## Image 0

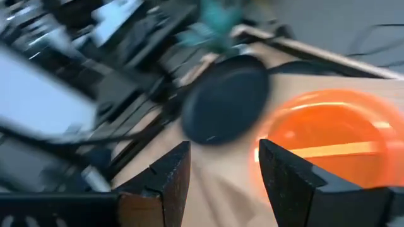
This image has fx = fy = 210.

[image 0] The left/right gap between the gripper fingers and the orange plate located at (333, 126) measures 14.0 centimeters right.
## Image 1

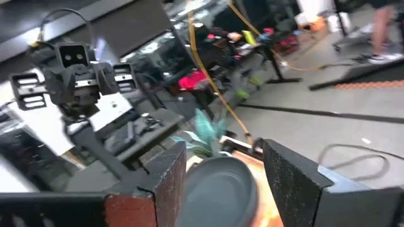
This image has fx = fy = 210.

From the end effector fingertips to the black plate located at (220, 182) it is 31.9 centimeters.
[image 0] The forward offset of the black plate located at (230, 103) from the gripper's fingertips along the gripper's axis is 23.7 centimeters.
